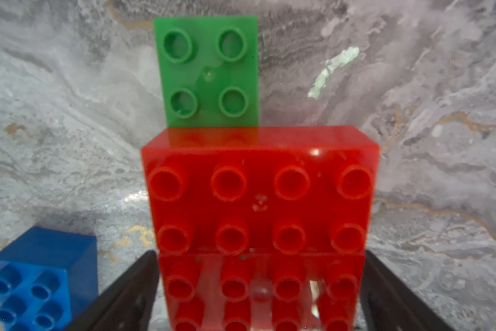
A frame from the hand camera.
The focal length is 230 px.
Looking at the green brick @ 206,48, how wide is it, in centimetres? About 3.1 cm
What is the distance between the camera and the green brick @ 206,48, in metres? About 0.069 m
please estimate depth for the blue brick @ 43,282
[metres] About 0.095 m
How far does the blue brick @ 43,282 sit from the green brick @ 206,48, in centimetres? About 11.4 cm
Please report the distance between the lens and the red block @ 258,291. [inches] About 2.9 in
